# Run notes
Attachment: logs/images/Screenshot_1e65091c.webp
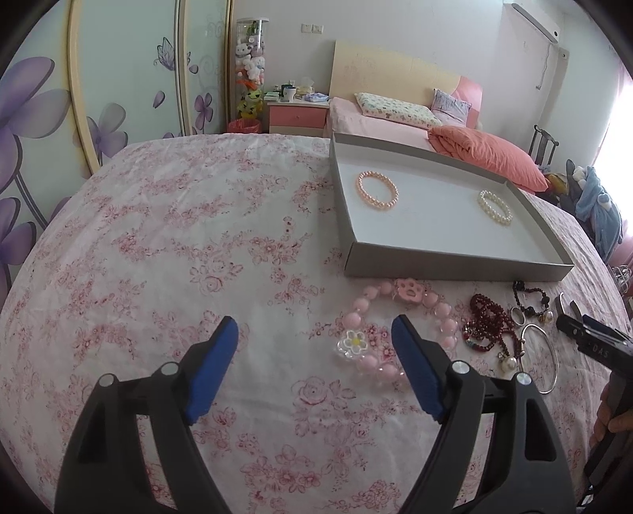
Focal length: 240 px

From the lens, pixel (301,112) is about 1.6 m away.
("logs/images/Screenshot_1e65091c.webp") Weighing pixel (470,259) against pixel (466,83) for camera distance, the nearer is pixel (470,259).
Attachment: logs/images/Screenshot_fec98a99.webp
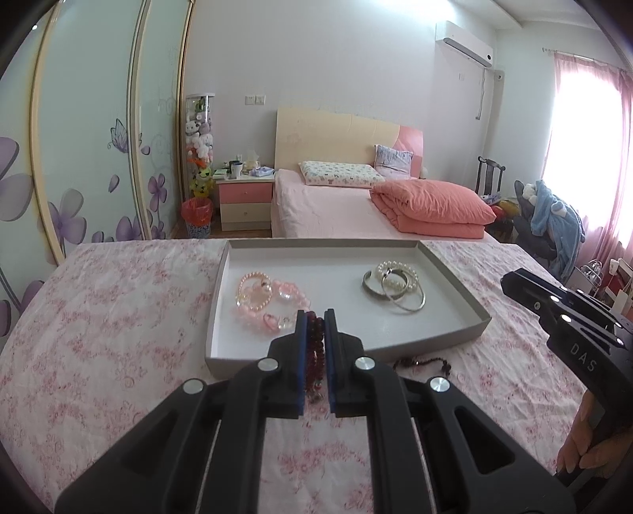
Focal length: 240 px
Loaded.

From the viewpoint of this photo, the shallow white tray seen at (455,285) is 0.3 m away.
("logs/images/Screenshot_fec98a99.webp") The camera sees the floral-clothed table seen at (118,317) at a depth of 0.2 m.
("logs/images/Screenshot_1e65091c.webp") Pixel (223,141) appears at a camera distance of 0.3 m.
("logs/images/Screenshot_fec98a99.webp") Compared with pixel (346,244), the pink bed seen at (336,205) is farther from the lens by 1.1 m.
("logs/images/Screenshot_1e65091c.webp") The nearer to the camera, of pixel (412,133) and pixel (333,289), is pixel (333,289).
